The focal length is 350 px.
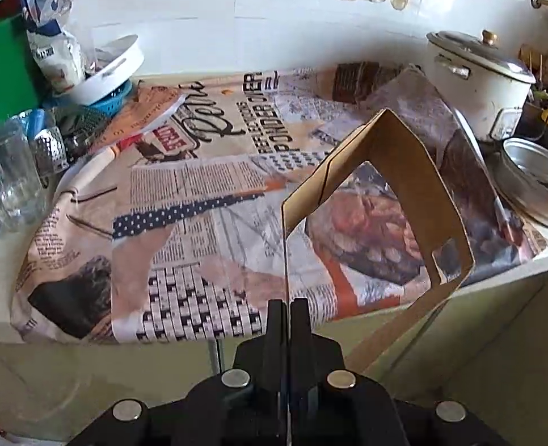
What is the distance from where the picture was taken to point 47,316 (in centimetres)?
28.9

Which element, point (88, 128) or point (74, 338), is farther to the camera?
point (88, 128)

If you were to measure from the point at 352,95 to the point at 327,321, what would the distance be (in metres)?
0.57

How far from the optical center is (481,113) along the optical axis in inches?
21.60

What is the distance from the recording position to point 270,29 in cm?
65.7

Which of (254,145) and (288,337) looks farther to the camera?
(254,145)

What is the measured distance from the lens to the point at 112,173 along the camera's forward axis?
18.46 inches

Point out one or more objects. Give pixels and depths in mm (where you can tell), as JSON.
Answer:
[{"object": "newspaper-print cloth", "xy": [197, 220], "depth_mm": 415}, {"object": "empty brown paper box", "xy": [407, 162]}]

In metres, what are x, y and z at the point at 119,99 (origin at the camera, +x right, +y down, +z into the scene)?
(-0.291, -0.229, 0.579)

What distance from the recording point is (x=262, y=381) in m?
0.08

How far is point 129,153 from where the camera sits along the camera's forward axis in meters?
0.51

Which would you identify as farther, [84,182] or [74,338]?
[84,182]

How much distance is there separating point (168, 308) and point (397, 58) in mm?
759

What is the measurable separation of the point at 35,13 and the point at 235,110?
41.6 centimetres

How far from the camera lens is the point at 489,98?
525 millimetres

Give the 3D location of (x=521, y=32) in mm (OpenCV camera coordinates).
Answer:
(719, -565, 720)

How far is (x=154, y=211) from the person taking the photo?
419 mm

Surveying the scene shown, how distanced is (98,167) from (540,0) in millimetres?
1189
